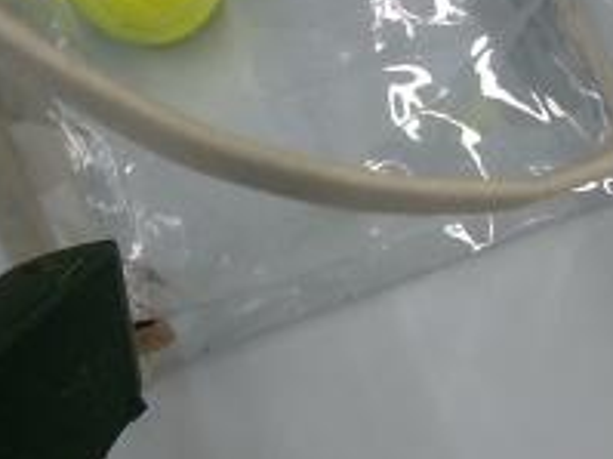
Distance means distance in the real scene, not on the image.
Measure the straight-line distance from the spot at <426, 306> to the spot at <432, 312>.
~0.4 centimeters
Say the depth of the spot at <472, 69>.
~31.1 centimeters
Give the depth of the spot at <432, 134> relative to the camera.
~30.5 centimeters
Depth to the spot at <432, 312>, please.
~28.4 centimeters
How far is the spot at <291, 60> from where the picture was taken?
~32.5 centimeters
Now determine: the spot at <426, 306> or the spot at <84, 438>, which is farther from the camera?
the spot at <426, 306>
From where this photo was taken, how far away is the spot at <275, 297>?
~29.4 centimeters
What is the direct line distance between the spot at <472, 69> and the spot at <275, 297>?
~13.9 centimeters
